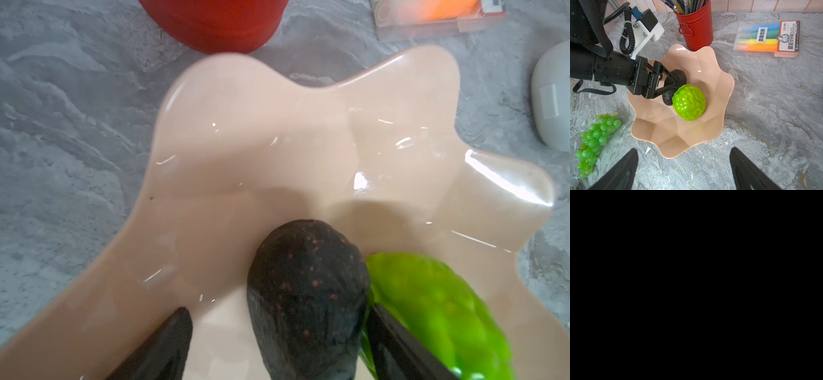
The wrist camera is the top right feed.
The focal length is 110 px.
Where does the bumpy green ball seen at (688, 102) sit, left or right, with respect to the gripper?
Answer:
Right
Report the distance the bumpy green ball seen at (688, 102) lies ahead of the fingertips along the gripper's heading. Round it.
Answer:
5in
